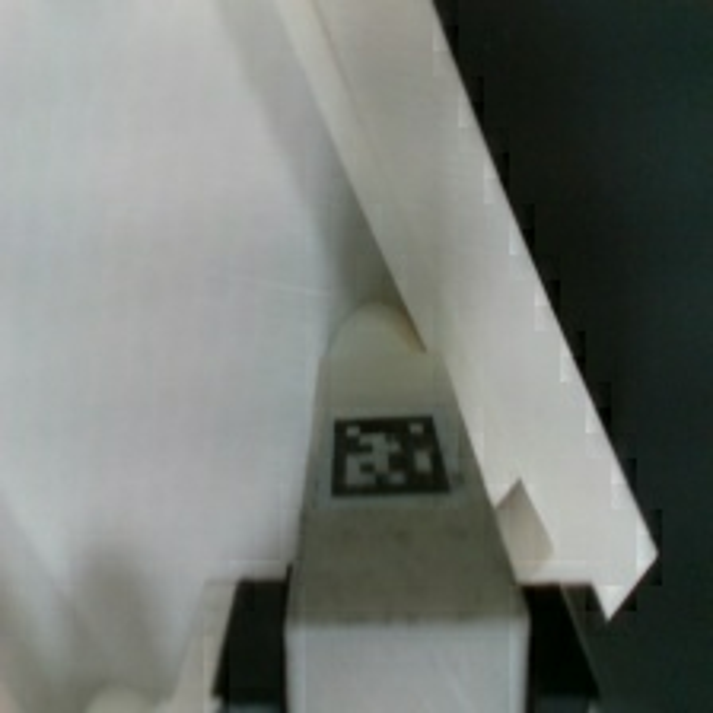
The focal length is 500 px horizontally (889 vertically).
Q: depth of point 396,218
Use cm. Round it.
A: 12
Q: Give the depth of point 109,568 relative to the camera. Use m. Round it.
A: 0.16
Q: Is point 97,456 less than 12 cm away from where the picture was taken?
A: no
